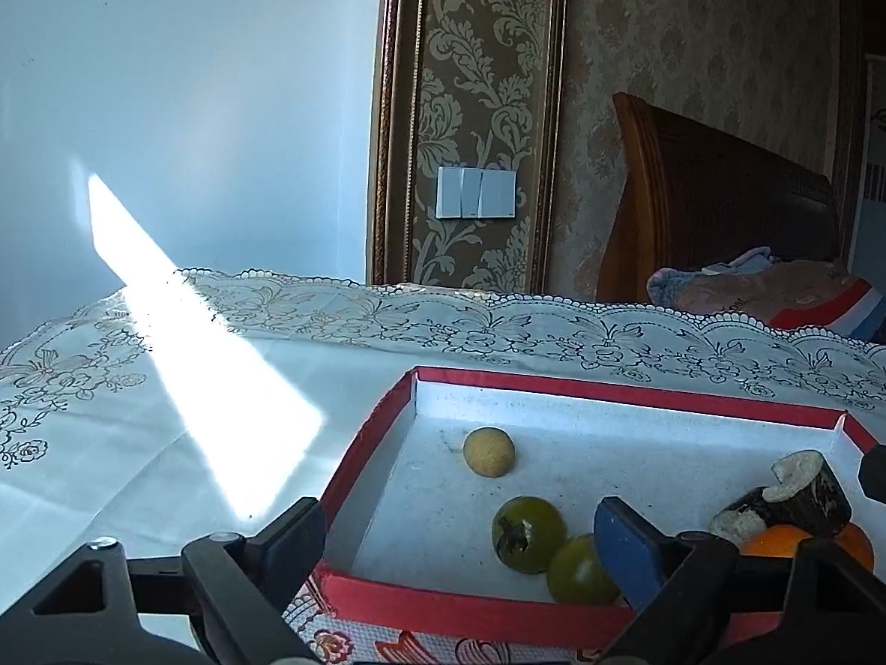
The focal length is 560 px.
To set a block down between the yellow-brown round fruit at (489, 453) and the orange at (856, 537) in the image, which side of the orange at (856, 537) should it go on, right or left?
left
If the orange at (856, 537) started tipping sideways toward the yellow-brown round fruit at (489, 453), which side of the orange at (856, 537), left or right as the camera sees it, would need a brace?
left
